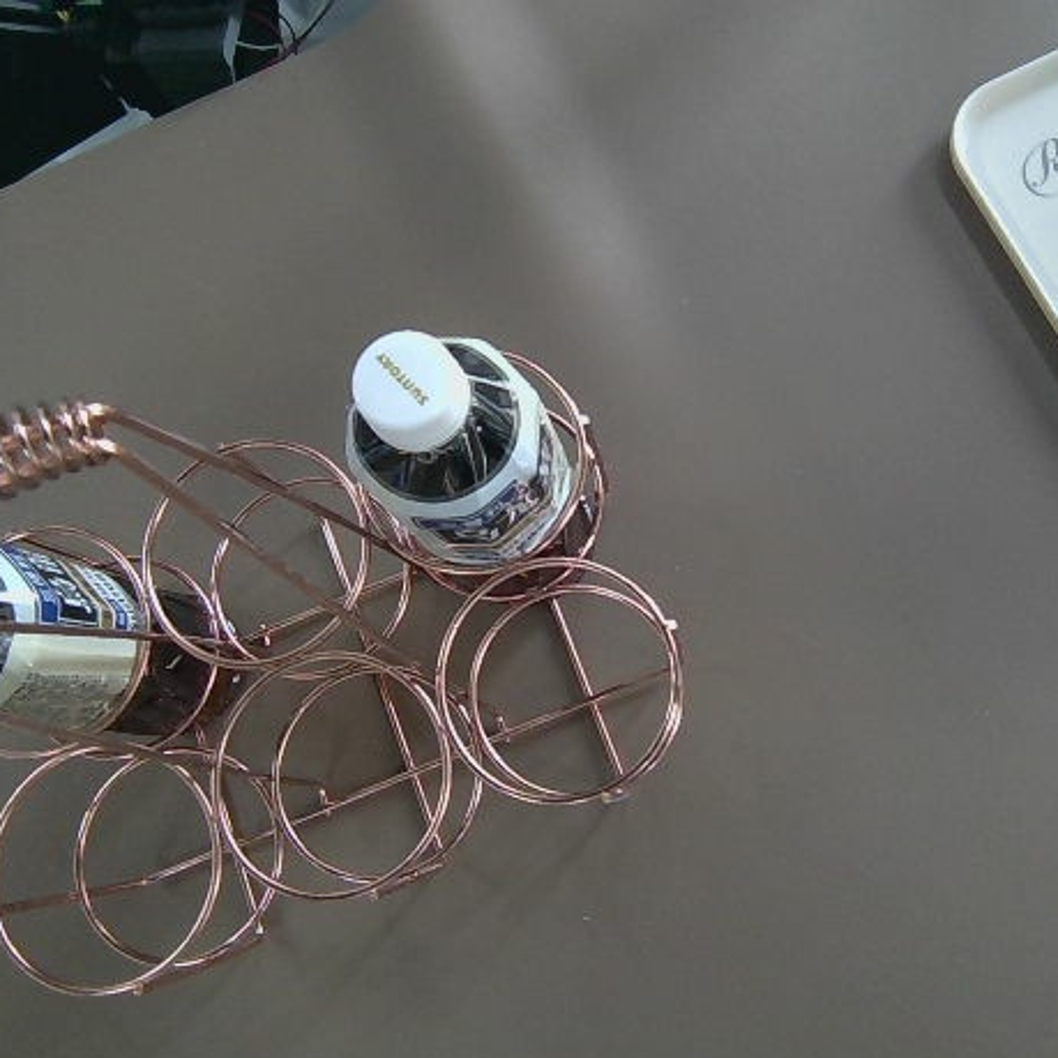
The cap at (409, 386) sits 29 centimeters from the camera.
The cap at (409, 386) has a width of 3 centimeters.
